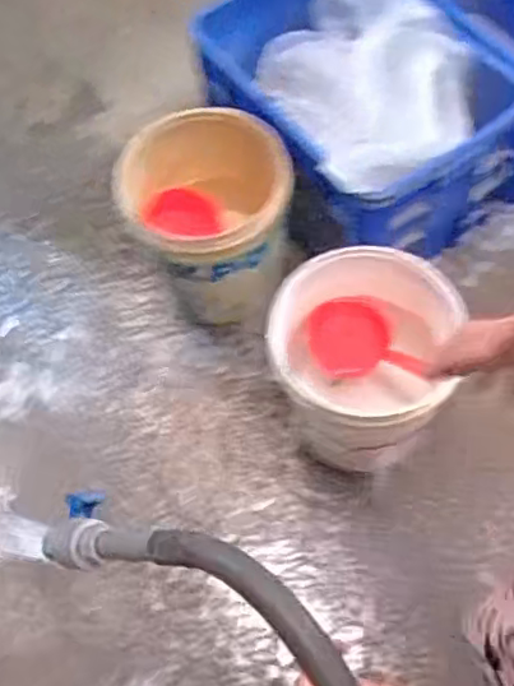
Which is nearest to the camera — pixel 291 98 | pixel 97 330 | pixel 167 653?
pixel 167 653

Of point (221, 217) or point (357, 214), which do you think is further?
point (221, 217)

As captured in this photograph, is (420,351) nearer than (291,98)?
Yes

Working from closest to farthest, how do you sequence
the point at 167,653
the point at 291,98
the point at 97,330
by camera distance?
1. the point at 167,653
2. the point at 291,98
3. the point at 97,330

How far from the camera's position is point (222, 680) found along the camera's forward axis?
4.001 ft

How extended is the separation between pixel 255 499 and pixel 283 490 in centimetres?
5.4

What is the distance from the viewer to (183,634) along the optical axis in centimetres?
125.0

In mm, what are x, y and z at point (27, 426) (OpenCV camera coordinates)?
(-439, 159, 1433)

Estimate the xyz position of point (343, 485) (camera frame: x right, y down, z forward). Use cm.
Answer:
(15.8, 25.9, 136.2)

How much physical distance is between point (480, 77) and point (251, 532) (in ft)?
3.031

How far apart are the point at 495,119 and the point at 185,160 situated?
1.951ft

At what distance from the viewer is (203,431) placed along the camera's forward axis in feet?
4.745

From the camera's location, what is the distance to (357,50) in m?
1.389

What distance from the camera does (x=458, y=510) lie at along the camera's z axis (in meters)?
1.331

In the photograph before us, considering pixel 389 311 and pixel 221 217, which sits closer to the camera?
pixel 389 311

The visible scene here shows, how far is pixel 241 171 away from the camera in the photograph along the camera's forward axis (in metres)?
1.488

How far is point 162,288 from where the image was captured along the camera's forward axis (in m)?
1.572

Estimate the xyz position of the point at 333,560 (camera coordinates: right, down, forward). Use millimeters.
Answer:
(133, 376, 1302)

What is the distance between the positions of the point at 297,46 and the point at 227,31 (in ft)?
0.488

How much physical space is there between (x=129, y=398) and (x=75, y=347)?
168 mm

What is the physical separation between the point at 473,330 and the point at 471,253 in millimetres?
984

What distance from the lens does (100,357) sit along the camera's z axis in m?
1.537

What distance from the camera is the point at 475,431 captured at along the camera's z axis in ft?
4.475
